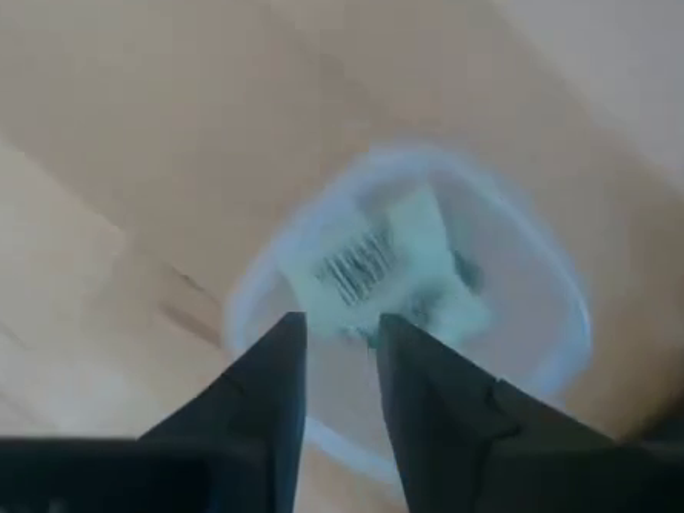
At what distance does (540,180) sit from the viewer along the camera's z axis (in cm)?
17.7

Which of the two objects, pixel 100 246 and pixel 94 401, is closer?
pixel 100 246

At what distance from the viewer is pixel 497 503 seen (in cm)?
6.0

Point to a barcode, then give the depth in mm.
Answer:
(380, 264), 173 mm

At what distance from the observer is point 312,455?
21.2 cm

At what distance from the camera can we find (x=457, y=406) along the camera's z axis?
0.069 meters

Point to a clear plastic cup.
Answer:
(526, 287)

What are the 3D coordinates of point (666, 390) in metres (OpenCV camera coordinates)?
(0.125, 0.052, 0.205)

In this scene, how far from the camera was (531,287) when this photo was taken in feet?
0.622

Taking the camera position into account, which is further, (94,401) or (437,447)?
(94,401)

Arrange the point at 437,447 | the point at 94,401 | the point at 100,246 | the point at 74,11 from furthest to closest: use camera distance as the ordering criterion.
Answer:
the point at 94,401, the point at 100,246, the point at 74,11, the point at 437,447

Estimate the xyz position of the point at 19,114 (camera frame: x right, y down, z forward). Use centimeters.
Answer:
(-11.2, -4.9, 16.3)

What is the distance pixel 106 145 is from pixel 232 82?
0.164ft

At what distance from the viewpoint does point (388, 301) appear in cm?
17.7

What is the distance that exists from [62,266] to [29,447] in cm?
17.1

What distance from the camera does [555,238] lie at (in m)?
0.184

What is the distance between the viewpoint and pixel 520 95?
0.168 metres

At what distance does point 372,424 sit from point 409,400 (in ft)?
0.412

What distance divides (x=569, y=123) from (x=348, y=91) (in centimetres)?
7.4
